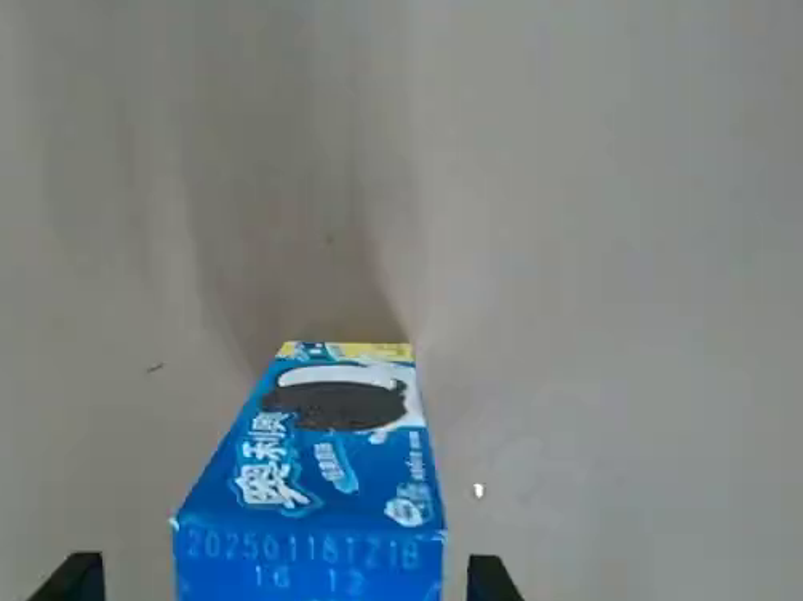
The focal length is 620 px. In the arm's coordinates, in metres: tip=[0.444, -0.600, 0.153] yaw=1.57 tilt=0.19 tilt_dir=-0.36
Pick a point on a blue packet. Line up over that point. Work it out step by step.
Blue packet: pixel (311, 521)
Going straight down, the gripper lands at: (289, 564)
Error right in the picture ~ 0.008 m
Error up in the picture ~ 0.027 m
Picture right, in the arm's axes = (cos(yaw), sin(yaw)) = (cos(1.57), sin(1.57)) = (0.001, 1.000)
Picture up, in the arm's axes = (-sin(yaw), cos(yaw)) = (-1.000, 0.001)
Move = error right * picture right + error up * picture up = 0.008 * (0.001, 1.000) + 0.027 * (-1.000, 0.001) = (-0.027, 0.008) m
New position = tip + move = (0.444, -0.600) + (-0.027, 0.008) = (0.417, -0.592) m
Distance to move = sqrt((-0.027)**2 + 0.008**2) = 0.028 m
Lined up to begin with (within 0.02 m)? 0.028 >= 0.02, so no
